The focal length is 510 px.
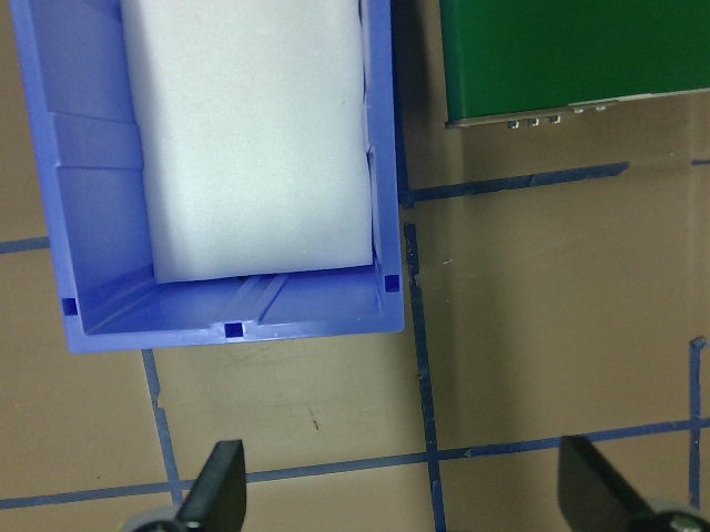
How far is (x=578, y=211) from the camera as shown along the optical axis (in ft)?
1.400

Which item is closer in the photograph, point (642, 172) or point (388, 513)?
point (642, 172)

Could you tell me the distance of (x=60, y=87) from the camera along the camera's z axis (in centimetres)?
29.4

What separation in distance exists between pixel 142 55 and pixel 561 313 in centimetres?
39.2

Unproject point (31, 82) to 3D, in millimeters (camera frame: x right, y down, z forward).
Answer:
(-178, -100, 278)

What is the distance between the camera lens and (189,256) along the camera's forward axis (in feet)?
1.316

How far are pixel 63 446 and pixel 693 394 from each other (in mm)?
575

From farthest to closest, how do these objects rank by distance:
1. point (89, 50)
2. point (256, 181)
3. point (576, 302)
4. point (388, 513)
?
point (388, 513), point (576, 302), point (256, 181), point (89, 50)

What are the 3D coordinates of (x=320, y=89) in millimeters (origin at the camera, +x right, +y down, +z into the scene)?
(-29, -131, 379)

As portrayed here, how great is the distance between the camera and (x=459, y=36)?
0.338 metres

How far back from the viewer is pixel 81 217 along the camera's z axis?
0.310m

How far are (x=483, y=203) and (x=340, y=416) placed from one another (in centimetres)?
22.7

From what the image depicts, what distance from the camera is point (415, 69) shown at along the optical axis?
15.98 inches

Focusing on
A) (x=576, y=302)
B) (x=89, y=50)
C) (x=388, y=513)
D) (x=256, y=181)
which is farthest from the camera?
(x=388, y=513)

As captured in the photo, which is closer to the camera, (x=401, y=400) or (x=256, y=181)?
(x=256, y=181)

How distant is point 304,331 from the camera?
306mm

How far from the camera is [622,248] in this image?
0.433 metres

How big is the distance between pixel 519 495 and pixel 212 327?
343 mm

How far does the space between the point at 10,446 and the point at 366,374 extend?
338 millimetres

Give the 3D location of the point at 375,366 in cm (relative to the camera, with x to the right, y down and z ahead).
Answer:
(1.4, 8.9, 45.5)

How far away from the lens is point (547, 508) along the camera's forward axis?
18.92 inches

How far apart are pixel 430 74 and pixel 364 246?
0.480 feet

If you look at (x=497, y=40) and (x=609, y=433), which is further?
(x=609, y=433)
